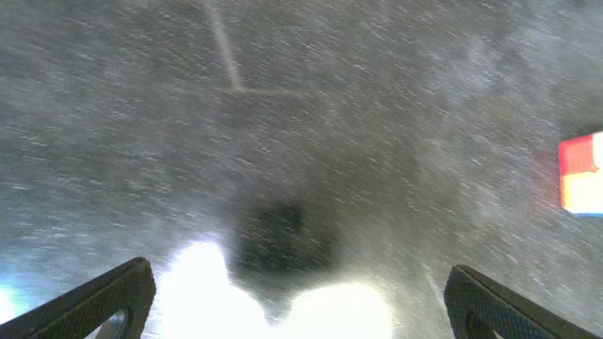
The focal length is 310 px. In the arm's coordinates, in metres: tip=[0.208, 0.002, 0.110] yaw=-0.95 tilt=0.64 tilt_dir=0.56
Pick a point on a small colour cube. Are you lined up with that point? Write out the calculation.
Small colour cube: at (580, 151)
Going straight down, the gripper lands at: (293, 242)
Error right in the image: about 0.198 m
Error up in the image: about 0.066 m
Image right, in the arm's axes = (cos(yaw), sin(yaw)) = (cos(-0.95), sin(-0.95)) = (0.582, -0.813)
Image up, in the arm's axes = (-sin(yaw), cos(yaw)) = (0.813, 0.582)
Move = error right * image right + error up * image up = 0.198 * (0.582, -0.813) + 0.066 * (0.813, 0.582) = (0.169, -0.123) m
Target = tip + move = (0.208, 0.002) + (0.169, -0.123) = (0.377, -0.121) m
Distance to move = sqrt(0.169^2 + (-0.123)^2) = 0.209 m
Lined up (within 0.02 m)? 0.209 >= 0.02, so no
